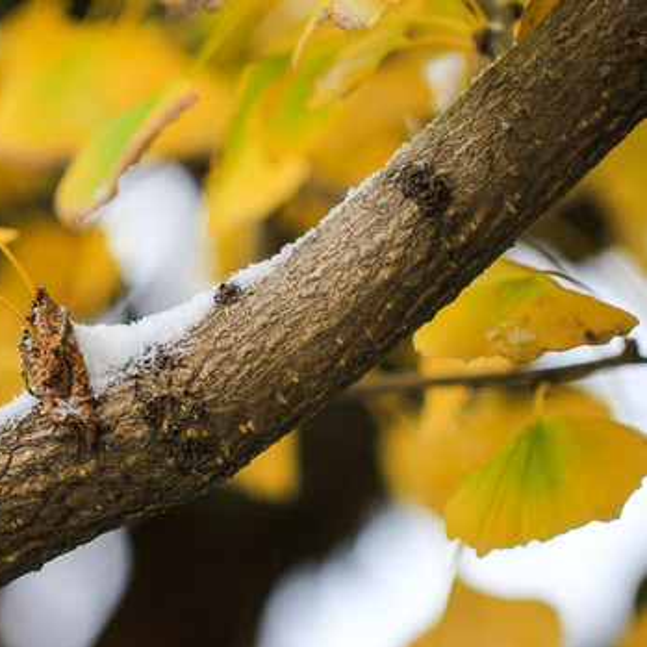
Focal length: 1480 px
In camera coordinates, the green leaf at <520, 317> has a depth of 0.34 m.
